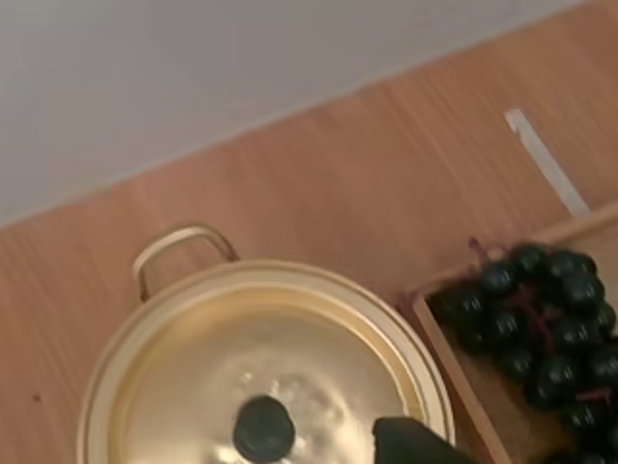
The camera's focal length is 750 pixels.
- greater camera distance (the surface at (189, 348), the surface at (592, 150)): The surface at (592, 150).
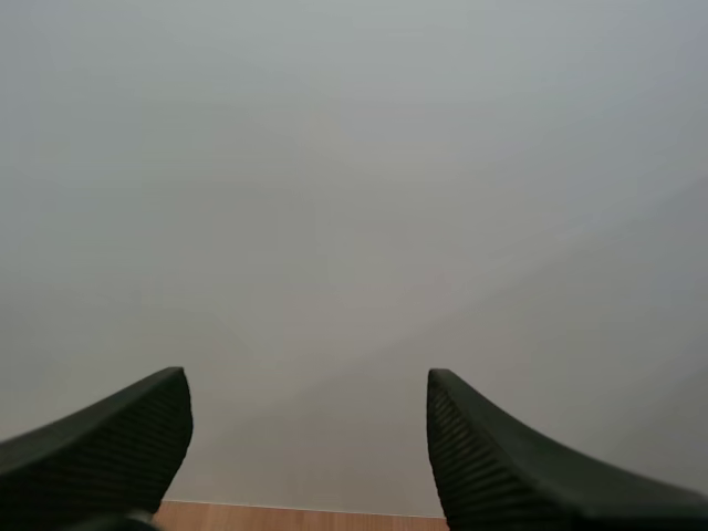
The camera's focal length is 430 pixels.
- greater camera distance (the surface at (603, 449), the surface at (103, 120)): The surface at (603, 449).
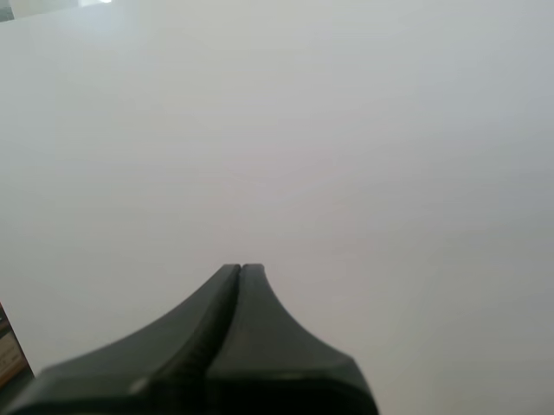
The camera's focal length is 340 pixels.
- greater camera distance (the surface at (93, 90), the surface at (39, 313)): The surface at (39, 313).
